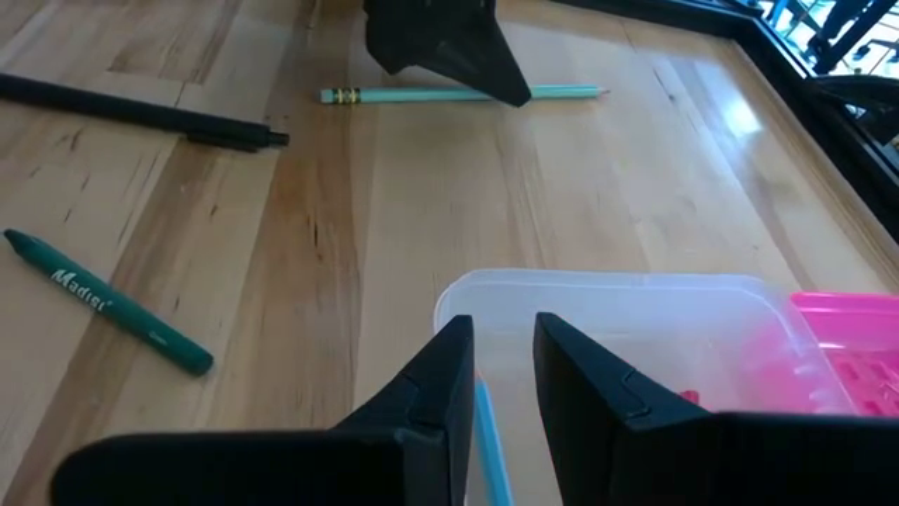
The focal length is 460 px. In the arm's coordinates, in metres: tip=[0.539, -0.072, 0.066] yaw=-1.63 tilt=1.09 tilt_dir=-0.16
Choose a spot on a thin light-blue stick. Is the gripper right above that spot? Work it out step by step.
Thin light-blue stick: pixel (489, 439)
Spot straight below the gripper: (454, 427)
Error right in the picture ≈ 0.010 m
Error up in the picture ≈ -0.005 m
Picture right, in the arm's axes = (cos(yaw), sin(yaw)) = (cos(-1.63), sin(-1.63)) = (-0.059, -0.998)
Picture up, in the arm's axes = (-sin(yaw), cos(yaw)) = (0.998, -0.059)
Move = error right × picture right + error up × picture up = 0.010 × (-0.059, -0.998) + (-0.005) × (0.998, -0.059) = (-0.006, -0.010) m
Goal = tip + move = (0.539, -0.072) + (-0.006, -0.010) = (0.533, -0.082) m
Length of the move = √((-0.006)² + (-0.010)²) = 0.012 m
Lined up (within 0.02 m)? 0.012 < 0.02, so yes
